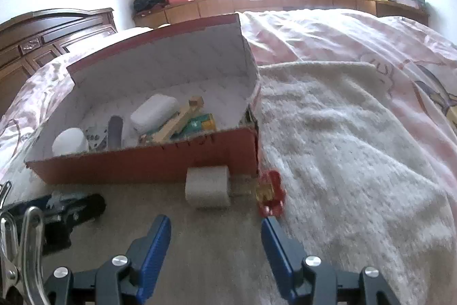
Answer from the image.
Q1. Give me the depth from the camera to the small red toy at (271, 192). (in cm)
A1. 13.5cm

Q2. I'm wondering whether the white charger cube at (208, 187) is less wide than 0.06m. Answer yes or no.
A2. yes

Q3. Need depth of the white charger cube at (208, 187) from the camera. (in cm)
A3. 13.6cm

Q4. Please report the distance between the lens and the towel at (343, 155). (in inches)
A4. 6.0in

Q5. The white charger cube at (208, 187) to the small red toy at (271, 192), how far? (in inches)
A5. 1.7in

